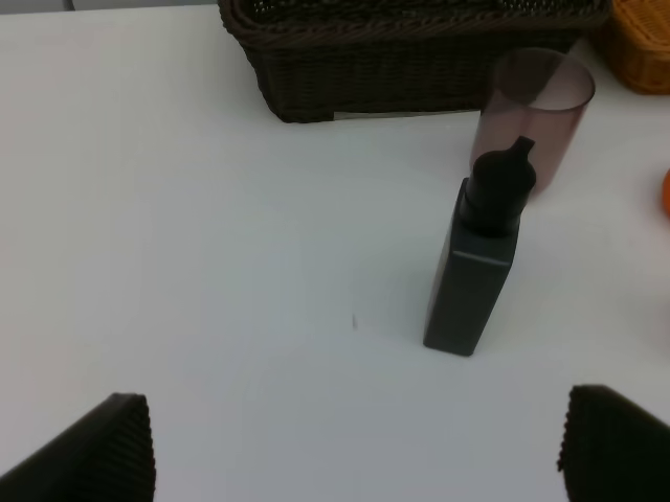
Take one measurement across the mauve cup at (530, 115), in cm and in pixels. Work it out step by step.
Physical size ≈ 6.3 cm
Endpoints: (488, 99), (573, 132)
Size in pixels = √((573 - 488)² + (132 - 99)²) = 91 px
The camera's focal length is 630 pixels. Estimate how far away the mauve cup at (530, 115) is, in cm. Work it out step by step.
Depth = focal length · physical size / size in pixels = 630 · 6.3 / 91 = 43.6 cm
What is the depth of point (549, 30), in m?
0.461
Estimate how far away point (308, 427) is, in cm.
37.8
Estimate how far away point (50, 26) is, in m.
0.597
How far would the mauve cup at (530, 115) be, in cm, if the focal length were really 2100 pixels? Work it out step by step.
Depth = focal length · physical size / size in pixels = 2100 · 6.3 / 91 = 145.4 cm
